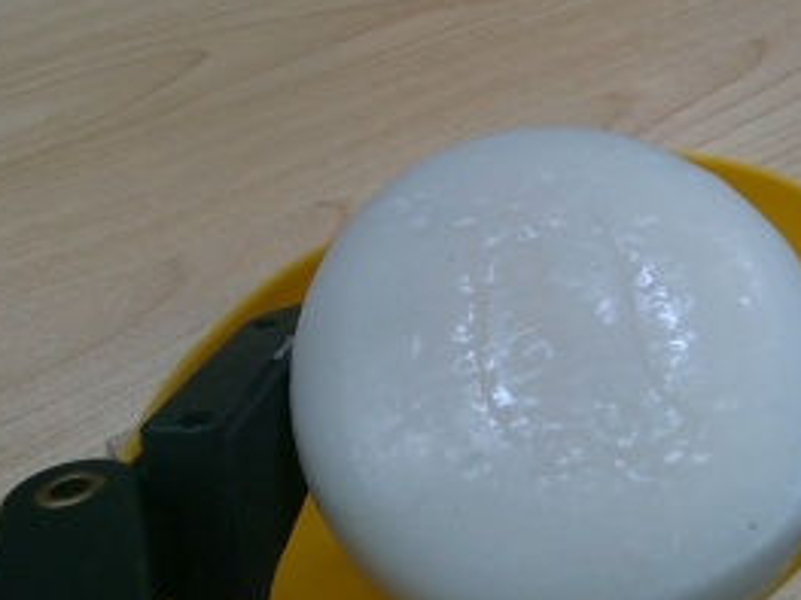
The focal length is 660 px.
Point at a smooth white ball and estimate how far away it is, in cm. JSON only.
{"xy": [568, 379], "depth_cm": 6.2}
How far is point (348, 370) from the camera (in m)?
0.066
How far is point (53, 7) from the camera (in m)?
0.188
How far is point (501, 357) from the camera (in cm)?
6.3
